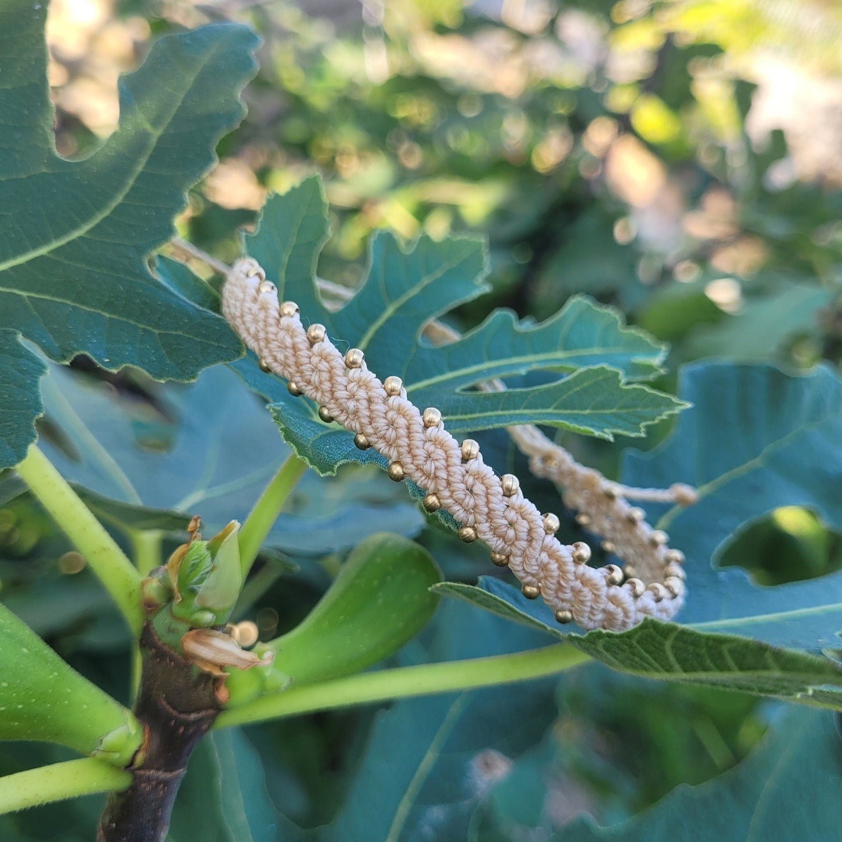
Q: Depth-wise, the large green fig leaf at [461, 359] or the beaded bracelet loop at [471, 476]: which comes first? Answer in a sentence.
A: Of the large green fig leaf at [461, 359] and the beaded bracelet loop at [471, 476], nearest the camera position is the beaded bracelet loop.
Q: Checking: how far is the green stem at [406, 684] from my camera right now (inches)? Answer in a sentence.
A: The camera sees the green stem at [406, 684] at a depth of 5 inches.
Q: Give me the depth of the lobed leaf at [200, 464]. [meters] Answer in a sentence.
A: Along the camera's viewing axis, the lobed leaf at [200, 464] is 0.19 meters out.
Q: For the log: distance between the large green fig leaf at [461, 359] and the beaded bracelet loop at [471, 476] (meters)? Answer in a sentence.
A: The distance of the large green fig leaf at [461, 359] from the beaded bracelet loop at [471, 476] is about 0.03 meters.
